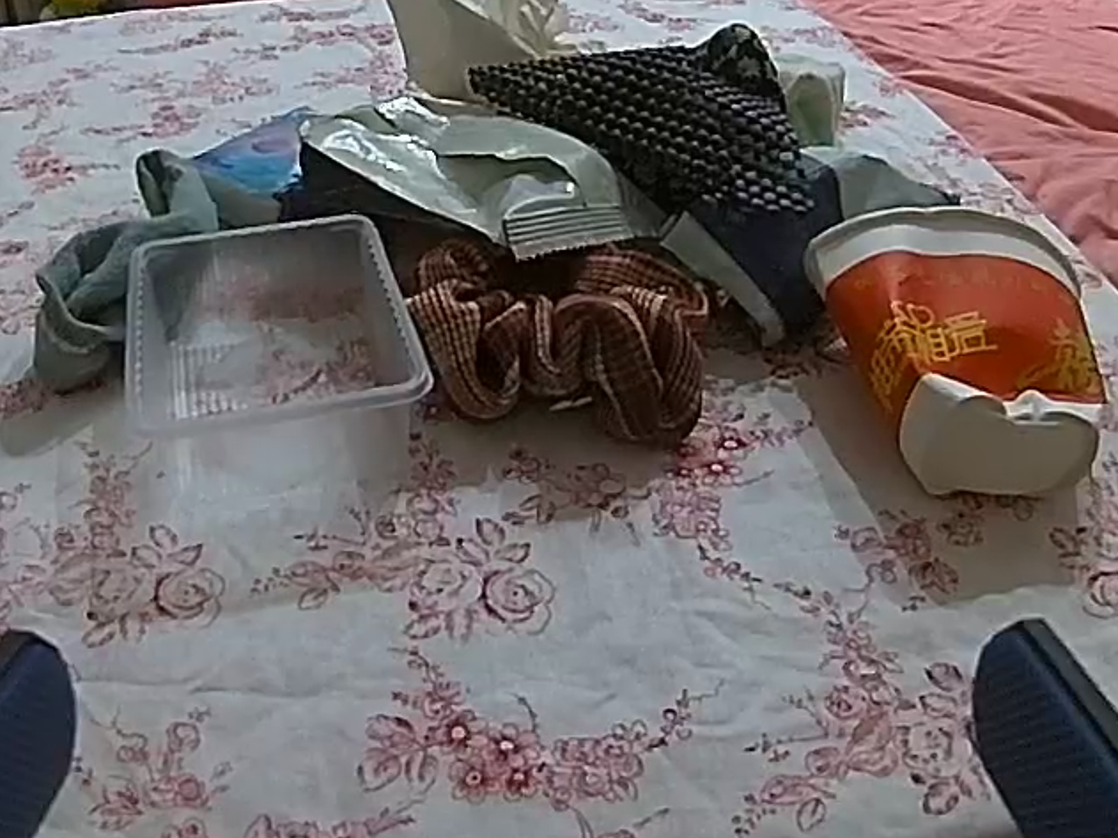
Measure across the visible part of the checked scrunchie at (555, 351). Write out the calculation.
Real size ≈ 7.7 cm
Edge pixels: (410, 314), (701, 356)
Apparent size = sqrt((701 - 410)^2 + (356 - 314)^2) = 294 px
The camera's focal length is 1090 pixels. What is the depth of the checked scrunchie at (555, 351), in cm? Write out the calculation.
Depth = focal length * real size / apparent size = 1090 * 7.7 / 294 = 28.5 cm
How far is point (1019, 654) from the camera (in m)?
0.101
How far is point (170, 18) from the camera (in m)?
0.605
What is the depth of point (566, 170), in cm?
32.1
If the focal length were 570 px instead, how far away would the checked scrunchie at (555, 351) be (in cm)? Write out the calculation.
Depth = focal length * real size / apparent size = 570 * 7.7 / 294 = 14.9 cm
